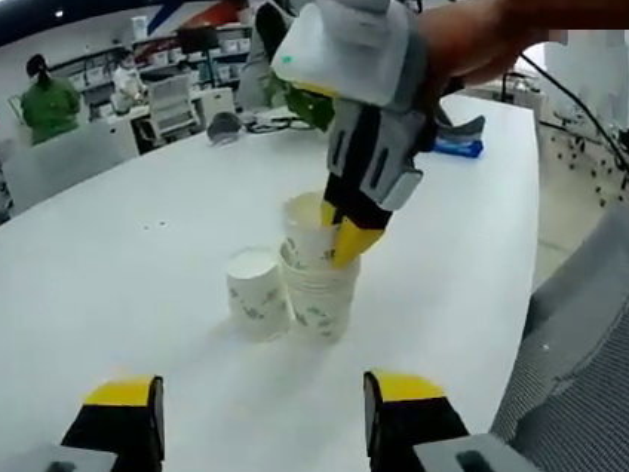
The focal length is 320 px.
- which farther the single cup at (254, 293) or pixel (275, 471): The single cup at (254, 293)
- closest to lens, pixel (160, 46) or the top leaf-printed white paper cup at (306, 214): The top leaf-printed white paper cup at (306, 214)
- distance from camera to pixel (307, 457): 21.5 cm
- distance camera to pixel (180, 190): 69.6 cm
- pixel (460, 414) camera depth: 23.2 cm
